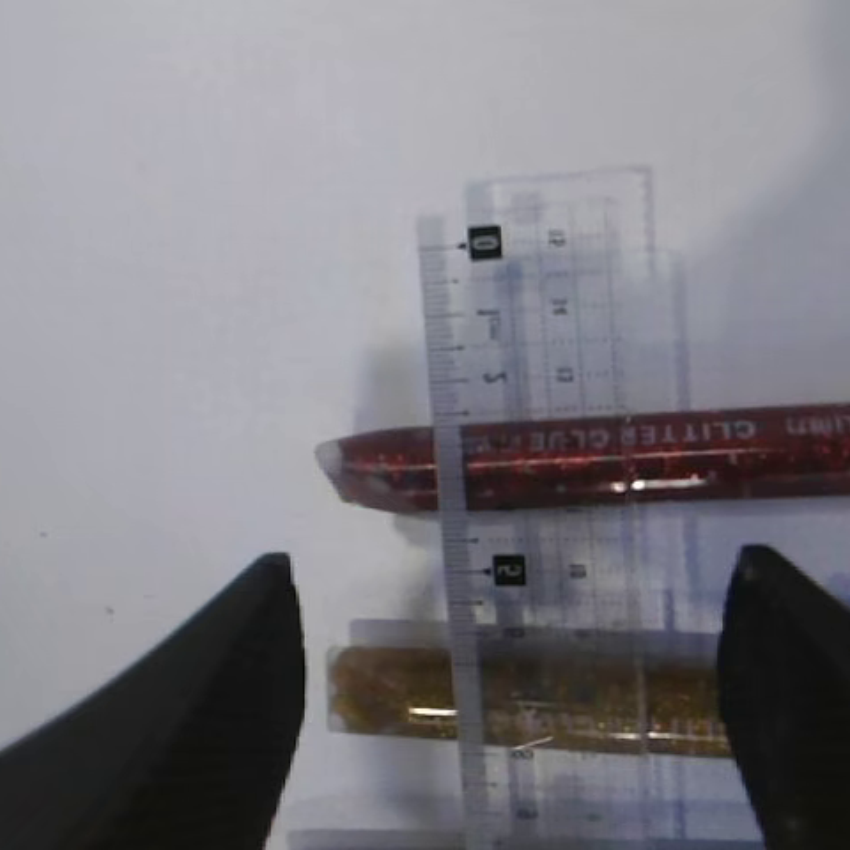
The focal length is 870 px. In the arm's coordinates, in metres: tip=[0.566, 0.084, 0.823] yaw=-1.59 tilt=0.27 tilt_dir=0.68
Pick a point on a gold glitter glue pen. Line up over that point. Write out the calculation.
Gold glitter glue pen: at (618, 702)
Where the gripper would land: (524, 528)
Offset right in the picture ≈ 0.016 m
Offset up in the picture ≈ -0.028 m
Picture right, in the arm's axes = (cos(yaw), sin(yaw)) = (cos(-1.59), sin(-1.59)) = (-0.019, -1.000)
Picture up, in the arm's axes = (-sin(yaw), cos(yaw)) = (1.000, -0.019)
Move = offset right * picture right + offset up * picture up = 0.016 * (-0.019, -1.000) + (-0.028) * (1.000, -0.019) = (-0.028, -0.015) m
New position = tip + move = (0.566, 0.084) + (-0.028, -0.015) = (0.538, 0.069) m
Distance to move = sqrt((-0.028)^2 + (-0.015)^2) = 0.032 m
Already lined up (within 0.02 m)? 0.032 >= 0.02, so no
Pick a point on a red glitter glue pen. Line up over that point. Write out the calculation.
Red glitter glue pen: at (691, 452)
Where the gripper would land: (524, 528)
Offset right in the picture ≈ 0.026 m
Offset up in the picture ≈ 0.013 m
Picture right, in the arm's axes = (cos(yaw), sin(yaw)) = (cos(-1.59), sin(-1.59)) = (-0.019, -1.000)
Picture up, in the arm's axes = (-sin(yaw), cos(yaw)) = (1.000, -0.019)
Move = offset right * picture right + offset up * picture up = 0.026 * (-0.019, -1.000) + 0.013 * (1.000, -0.019) = (0.013, -0.026) m
New position = tip + move = (0.566, 0.084) + (0.013, -0.026) = (0.579, 0.058) m
Distance to move = sqrt(0.013^2 + (-0.026)^2) = 0.029 m
Already lined up (within 0.02 m)? 0.029 >= 0.02, so no
